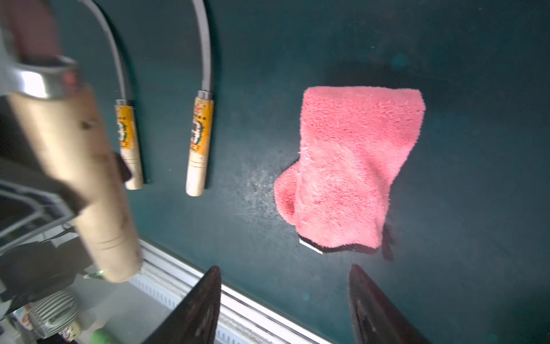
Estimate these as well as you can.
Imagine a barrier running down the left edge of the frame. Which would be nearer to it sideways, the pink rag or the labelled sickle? the labelled sickle
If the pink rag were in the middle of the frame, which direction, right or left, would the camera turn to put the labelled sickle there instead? left
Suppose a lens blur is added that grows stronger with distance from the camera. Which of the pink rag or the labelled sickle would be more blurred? the labelled sickle
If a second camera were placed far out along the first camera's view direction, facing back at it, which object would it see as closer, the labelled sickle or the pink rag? the labelled sickle
